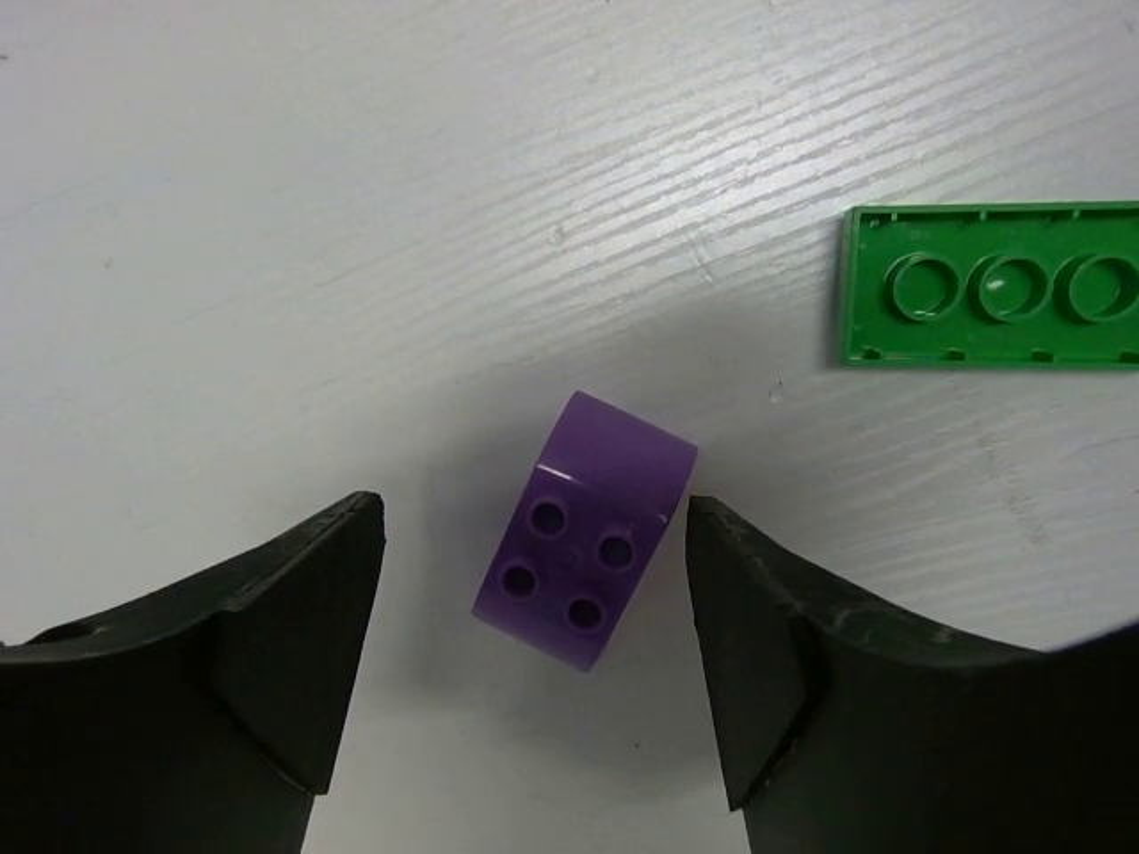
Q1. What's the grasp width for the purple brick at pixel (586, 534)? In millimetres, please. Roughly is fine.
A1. 31

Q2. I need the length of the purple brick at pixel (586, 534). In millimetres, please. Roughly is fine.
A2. 57

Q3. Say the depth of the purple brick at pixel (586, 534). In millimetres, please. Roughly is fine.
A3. 150

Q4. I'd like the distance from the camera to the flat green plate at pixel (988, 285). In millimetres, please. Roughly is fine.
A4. 139

